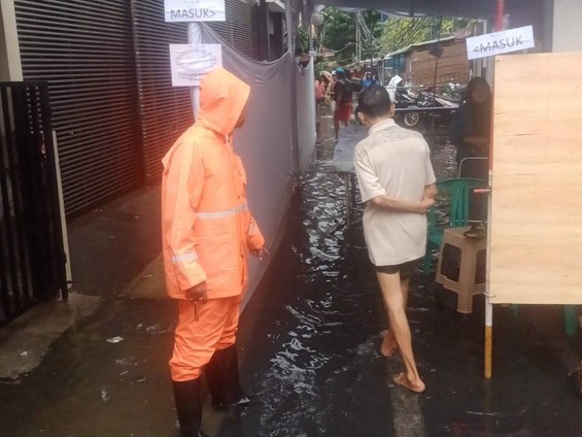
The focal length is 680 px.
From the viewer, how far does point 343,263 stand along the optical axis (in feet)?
22.0

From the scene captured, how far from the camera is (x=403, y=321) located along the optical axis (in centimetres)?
398

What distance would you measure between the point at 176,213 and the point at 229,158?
468mm

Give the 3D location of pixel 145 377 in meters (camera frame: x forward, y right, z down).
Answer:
(4.28, -0.92, 1.00)

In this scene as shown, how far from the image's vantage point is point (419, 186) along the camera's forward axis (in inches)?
155

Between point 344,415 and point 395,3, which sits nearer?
point 344,415

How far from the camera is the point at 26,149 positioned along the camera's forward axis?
5.01m

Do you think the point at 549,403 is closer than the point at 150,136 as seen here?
Yes

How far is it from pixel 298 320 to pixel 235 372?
1485 millimetres

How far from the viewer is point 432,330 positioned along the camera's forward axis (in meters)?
4.91

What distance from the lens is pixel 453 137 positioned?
732 cm

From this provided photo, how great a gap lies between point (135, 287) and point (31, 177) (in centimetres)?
147

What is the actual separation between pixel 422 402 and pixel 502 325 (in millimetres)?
1336

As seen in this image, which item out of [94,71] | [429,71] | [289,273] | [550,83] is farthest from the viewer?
[429,71]

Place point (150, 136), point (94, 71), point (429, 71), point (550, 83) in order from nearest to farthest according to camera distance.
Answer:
point (550, 83)
point (94, 71)
point (150, 136)
point (429, 71)

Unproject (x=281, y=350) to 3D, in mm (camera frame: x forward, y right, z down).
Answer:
(4655, -64, 908)

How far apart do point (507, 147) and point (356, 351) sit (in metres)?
1.74

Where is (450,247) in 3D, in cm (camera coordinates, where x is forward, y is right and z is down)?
(529, 124, 23)

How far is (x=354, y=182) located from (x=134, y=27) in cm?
430

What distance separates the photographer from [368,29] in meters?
38.4

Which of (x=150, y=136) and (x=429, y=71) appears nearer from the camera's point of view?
(x=150, y=136)

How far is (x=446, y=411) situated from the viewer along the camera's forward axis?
3747mm

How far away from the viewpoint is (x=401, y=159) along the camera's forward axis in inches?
151
